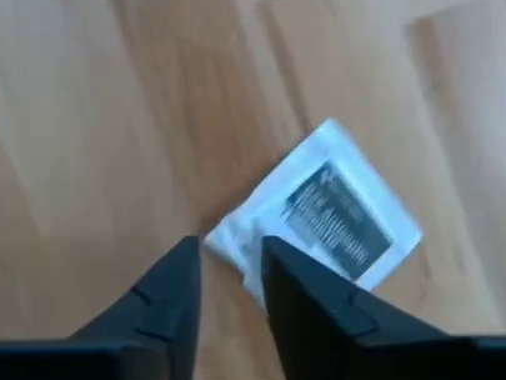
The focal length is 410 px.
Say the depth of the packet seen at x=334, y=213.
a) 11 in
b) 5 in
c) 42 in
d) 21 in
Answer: b
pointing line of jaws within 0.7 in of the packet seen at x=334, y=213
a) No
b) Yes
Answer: a
